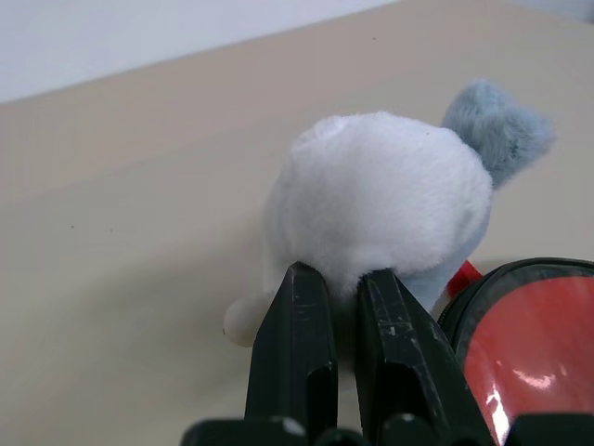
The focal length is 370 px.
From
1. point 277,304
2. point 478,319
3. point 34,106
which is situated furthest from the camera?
point 34,106

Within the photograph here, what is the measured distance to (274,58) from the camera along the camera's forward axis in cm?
42.2

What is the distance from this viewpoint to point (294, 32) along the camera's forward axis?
470 mm

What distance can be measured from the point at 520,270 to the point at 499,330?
40mm

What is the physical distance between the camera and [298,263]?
8.7 centimetres

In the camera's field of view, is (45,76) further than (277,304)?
Yes

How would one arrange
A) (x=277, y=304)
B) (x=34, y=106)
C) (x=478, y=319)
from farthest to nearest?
(x=34, y=106) → (x=478, y=319) → (x=277, y=304)

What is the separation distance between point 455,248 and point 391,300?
27 mm

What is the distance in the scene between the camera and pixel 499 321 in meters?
0.183

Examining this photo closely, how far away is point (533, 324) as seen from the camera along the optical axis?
0.606 feet

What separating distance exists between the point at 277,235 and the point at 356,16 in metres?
0.512

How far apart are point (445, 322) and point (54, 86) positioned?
429mm

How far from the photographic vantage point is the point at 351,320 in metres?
0.083

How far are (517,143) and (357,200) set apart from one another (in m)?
0.045

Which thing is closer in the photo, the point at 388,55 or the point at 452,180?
the point at 452,180

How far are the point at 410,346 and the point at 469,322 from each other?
0.138 meters

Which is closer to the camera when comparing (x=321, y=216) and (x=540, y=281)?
(x=321, y=216)

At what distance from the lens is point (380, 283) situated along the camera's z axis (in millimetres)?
77

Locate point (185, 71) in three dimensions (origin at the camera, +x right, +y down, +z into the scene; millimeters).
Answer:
(-124, -170, 402)

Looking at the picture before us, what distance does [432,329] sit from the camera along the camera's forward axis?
0.066 meters

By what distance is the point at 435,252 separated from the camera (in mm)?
84

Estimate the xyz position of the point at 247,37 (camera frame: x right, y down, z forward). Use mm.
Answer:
(-63, -237, 459)

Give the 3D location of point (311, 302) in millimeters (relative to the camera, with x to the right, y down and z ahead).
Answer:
(3, 15, 72)
